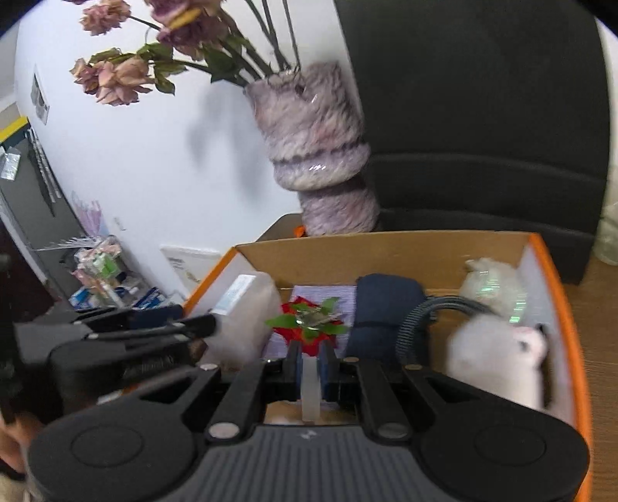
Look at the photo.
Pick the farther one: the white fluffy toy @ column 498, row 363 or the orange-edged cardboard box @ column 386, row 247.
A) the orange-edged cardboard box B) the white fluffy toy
A

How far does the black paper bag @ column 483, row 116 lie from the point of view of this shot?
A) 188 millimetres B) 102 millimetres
A

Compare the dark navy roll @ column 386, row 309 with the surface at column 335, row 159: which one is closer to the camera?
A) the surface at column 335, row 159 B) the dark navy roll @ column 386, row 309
B

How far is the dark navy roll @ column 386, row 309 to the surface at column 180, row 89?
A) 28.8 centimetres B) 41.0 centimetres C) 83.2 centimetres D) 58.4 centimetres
D

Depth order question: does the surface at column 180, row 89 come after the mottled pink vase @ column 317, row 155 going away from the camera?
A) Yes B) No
A

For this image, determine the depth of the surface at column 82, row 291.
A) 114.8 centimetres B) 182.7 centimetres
B

